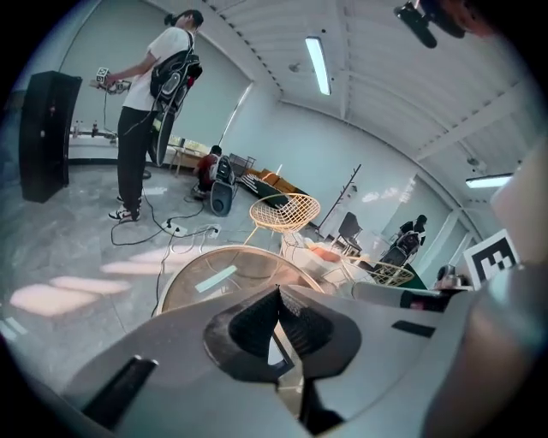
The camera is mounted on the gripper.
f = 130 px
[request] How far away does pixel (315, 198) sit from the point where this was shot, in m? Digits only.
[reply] 2.98
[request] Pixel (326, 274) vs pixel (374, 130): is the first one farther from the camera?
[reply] No.
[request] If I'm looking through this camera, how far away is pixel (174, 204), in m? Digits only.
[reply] 1.22
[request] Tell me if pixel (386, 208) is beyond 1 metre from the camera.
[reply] Yes.
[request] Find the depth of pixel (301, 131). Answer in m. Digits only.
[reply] 2.83
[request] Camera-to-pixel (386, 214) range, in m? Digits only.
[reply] 2.33
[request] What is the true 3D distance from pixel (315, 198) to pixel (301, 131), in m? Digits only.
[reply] 1.75
